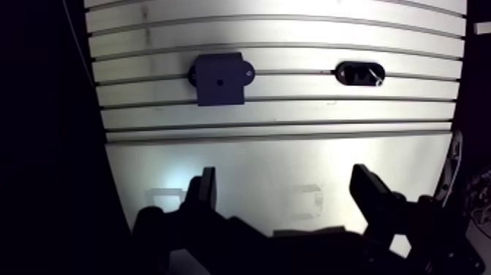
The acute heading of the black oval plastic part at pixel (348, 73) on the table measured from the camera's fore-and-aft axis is 89 degrees.
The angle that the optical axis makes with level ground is 68 degrees.
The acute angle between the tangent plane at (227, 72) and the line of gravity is 88 degrees.
